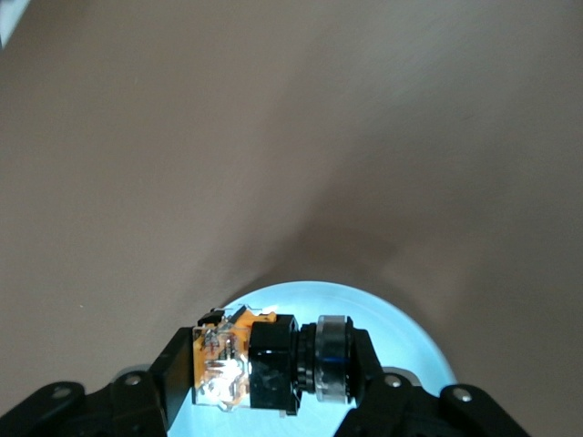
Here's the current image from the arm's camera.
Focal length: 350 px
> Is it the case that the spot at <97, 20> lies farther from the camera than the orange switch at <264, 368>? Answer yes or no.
yes
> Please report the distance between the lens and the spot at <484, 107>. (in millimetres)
roughly 220 millimetres
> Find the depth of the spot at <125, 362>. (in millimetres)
roughly 240 millimetres
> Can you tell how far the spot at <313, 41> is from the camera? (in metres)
roughly 0.228 metres
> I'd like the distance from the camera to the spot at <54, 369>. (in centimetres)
roughly 24.3 centimetres
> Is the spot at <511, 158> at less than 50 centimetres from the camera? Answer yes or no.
yes
